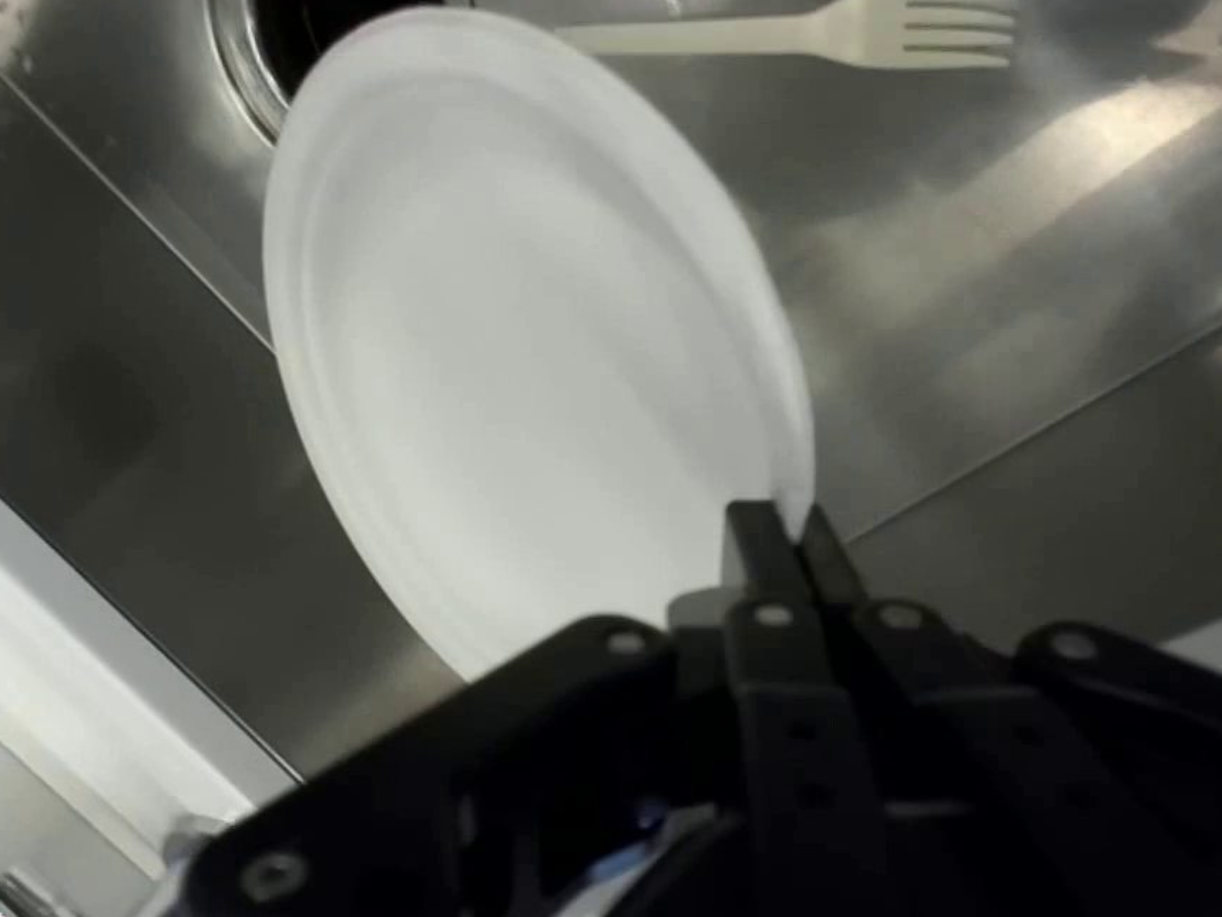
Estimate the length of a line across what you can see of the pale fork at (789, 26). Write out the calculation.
True size ≈ 14.6 cm
Endpoints: (578, 26), (1014, 26)
Apparent size = 1014 − 578 = 436 px
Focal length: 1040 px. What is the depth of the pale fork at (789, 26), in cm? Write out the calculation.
Depth = focal length × true size ÷ apparent size = 1040 × 14.6 ÷ 436 = 34.8 cm
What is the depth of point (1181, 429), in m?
0.350
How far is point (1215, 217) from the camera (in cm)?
32.4
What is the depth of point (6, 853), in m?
0.395
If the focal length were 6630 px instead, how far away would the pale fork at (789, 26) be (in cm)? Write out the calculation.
Depth = focal length × true size ÷ apparent size = 6630 × 14.6 ÷ 436 = 222.0 cm
